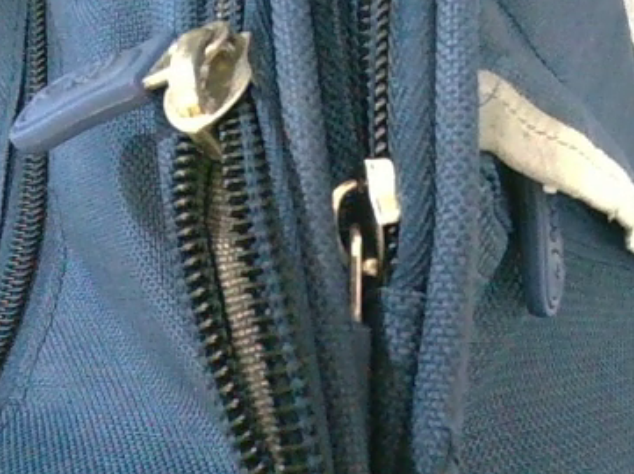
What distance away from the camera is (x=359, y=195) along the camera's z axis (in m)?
0.08

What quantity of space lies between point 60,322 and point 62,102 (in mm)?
58

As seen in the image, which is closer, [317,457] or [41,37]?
[317,457]

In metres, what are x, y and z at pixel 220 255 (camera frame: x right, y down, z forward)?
(-0.010, 0.002, 0.073)

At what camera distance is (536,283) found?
148 mm

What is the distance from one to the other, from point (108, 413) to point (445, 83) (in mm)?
88

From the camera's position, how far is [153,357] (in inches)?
5.01

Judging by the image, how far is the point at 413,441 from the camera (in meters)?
0.07

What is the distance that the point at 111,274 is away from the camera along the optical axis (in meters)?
0.14

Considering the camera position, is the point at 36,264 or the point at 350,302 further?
the point at 36,264

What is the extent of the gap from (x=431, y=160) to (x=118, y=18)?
8.2 centimetres

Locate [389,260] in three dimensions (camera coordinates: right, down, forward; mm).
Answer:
(8, 3, 76)

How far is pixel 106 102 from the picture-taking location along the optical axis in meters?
0.09

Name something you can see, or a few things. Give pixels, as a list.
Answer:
- backpack [575, 429]

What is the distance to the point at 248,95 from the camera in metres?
0.08

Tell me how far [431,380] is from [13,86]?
13.2cm

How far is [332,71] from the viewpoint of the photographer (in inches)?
3.23

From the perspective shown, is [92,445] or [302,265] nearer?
[302,265]
